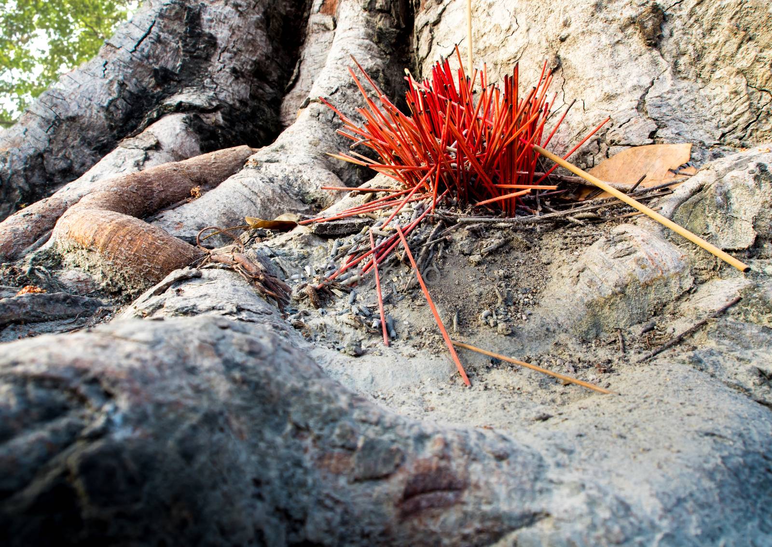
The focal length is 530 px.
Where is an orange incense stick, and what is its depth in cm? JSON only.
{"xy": [534, 368], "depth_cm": 27.8}
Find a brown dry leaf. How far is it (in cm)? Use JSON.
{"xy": [643, 164], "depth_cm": 38.0}
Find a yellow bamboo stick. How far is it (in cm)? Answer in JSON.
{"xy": [645, 211], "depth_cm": 31.4}
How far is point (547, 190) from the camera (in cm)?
38.5
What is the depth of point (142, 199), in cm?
51.0
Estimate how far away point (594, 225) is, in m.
0.350
